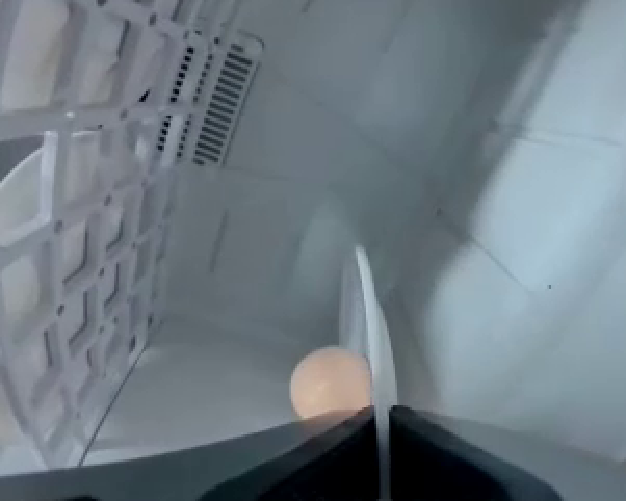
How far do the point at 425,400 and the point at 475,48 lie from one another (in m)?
0.224

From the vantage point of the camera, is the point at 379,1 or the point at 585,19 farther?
the point at 379,1

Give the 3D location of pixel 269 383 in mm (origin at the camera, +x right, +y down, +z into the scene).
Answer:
(-39, 110, 256)

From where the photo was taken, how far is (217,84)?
202 mm

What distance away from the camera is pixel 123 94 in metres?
0.118

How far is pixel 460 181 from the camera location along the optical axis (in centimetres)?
17.1

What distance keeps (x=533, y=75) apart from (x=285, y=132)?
159mm

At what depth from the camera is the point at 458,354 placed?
12.5cm

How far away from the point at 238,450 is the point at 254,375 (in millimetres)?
193

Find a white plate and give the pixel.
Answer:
[375,321]

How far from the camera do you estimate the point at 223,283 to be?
267 mm

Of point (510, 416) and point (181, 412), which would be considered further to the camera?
point (181, 412)

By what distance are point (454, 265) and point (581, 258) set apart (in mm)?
74

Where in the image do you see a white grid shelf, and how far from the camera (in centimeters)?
(121, 92), 11.5 centimeters

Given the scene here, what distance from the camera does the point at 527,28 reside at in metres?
0.142

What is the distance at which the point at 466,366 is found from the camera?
11.7 cm

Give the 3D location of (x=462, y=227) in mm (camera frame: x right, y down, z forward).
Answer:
(79, -13, 155)

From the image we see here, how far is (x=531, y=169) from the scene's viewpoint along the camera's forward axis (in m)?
0.115
